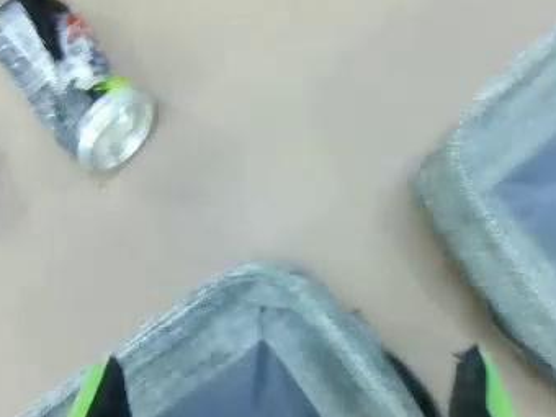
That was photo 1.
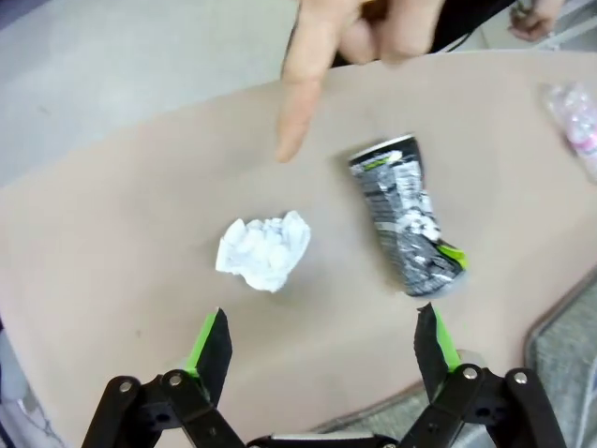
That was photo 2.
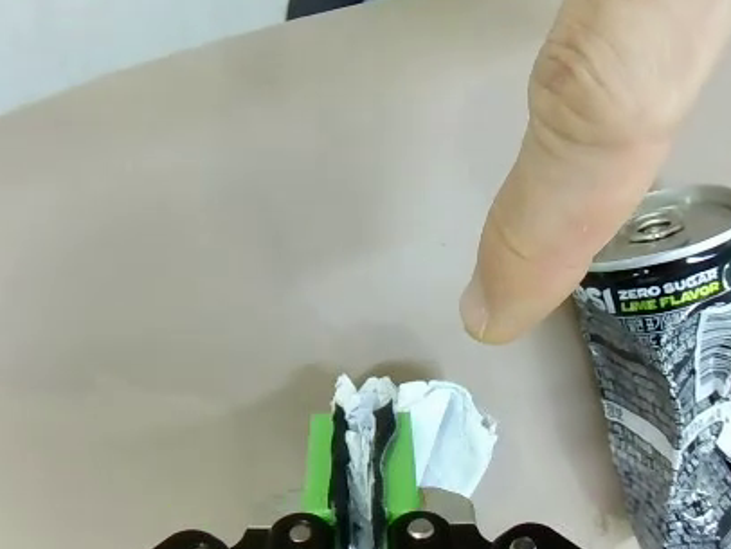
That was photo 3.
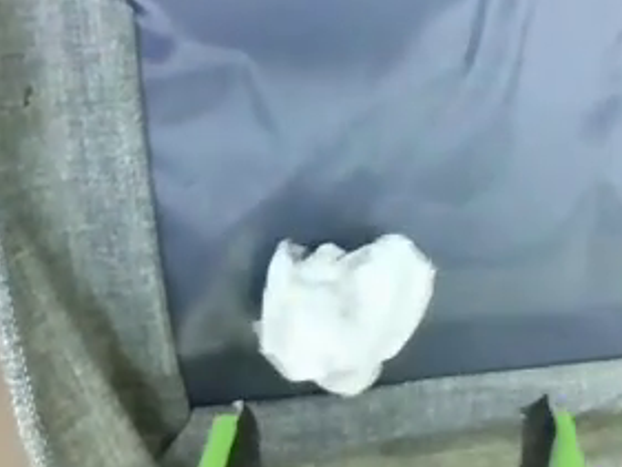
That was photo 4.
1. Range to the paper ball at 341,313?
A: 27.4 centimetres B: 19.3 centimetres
A
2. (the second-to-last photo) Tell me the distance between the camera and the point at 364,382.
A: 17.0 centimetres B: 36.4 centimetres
A
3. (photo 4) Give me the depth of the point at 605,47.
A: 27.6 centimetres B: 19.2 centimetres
A
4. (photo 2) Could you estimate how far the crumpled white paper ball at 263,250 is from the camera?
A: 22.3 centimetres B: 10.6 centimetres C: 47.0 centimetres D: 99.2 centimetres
A
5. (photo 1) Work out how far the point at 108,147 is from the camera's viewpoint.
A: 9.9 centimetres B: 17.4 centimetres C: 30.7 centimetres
C
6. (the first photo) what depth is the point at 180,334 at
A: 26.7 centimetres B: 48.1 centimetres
A
